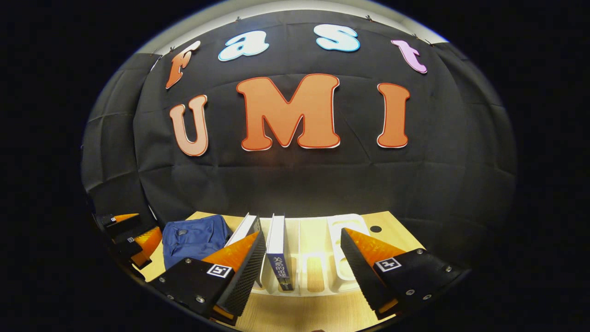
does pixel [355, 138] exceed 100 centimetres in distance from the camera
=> no
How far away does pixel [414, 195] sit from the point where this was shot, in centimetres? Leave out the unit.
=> 57.2
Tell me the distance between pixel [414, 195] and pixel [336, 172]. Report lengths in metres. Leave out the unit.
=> 0.472
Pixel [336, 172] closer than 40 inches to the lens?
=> yes
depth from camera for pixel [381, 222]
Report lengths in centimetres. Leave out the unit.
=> 57.1
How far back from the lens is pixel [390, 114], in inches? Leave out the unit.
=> 18.2
